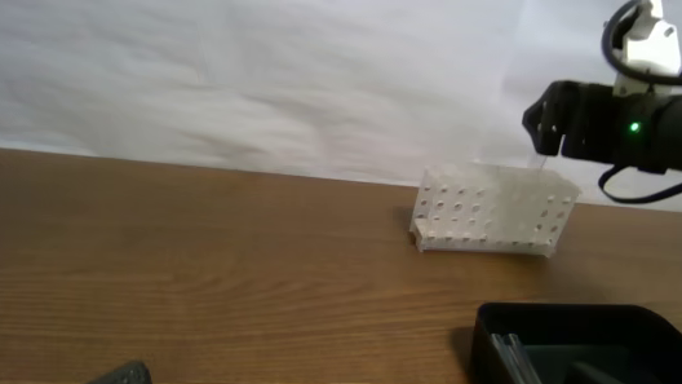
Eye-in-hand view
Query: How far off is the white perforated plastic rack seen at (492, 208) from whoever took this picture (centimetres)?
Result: approx. 48.6 cm
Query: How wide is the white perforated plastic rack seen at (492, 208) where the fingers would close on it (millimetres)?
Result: approx. 102 mm
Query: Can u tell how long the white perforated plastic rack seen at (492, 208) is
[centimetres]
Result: approx. 18.5 cm
